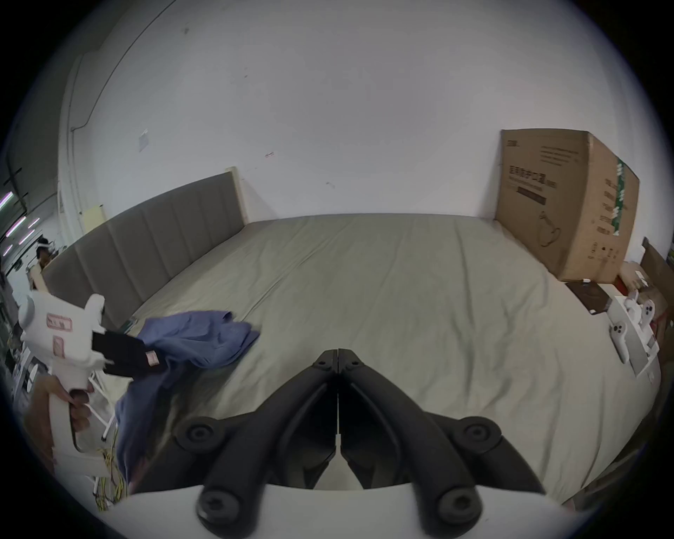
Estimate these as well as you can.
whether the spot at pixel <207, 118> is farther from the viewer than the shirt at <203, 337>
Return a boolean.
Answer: true
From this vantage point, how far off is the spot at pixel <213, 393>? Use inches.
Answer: It's roughly 10.5 inches from the lens.
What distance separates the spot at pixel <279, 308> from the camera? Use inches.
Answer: Estimated at 17.9 inches.
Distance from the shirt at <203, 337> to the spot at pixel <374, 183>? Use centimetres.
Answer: 96.4 centimetres
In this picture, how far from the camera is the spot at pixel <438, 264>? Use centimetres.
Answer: The camera is 53.6 centimetres from the spot at pixel <438, 264>.
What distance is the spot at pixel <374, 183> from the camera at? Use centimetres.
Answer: Looks like 94.7 centimetres.
